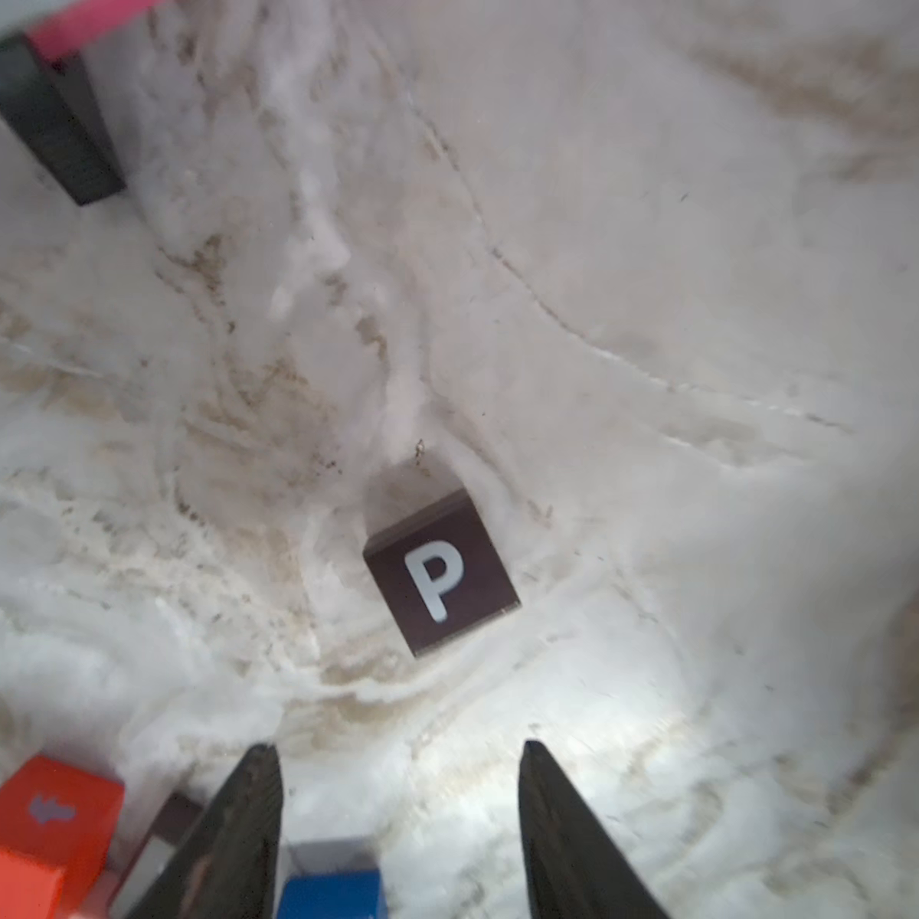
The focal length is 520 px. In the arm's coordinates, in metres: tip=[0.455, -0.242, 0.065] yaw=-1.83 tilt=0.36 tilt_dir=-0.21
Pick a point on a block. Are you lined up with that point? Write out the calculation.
Block: at (25, 856)
Spot straight below the gripper: (406, 650)
Gap right in the image ≈ -0.094 m
Gap up in the image ≈ -0.039 m
Image right, in the arm's axes = (cos(yaw), sin(yaw)) = (cos(-1.83), sin(-1.83)) = (-0.256, -0.967)
Image up, in the arm's axes = (-sin(yaw), cos(yaw)) = (0.967, -0.256)
Move = gap right · image right + gap up · image up = -0.094 · (-0.256, -0.967) + (-0.039) · (0.967, -0.256) = (-0.014, 0.101) m
Target = tip + move = (0.455, -0.242) + (-0.014, 0.101) = (0.441, -0.141) m
Length of the move = √((-0.014)² + 0.101²) = 0.102 m
Lined up (within 0.02 m)? 0.102 ≥ 0.02, so no
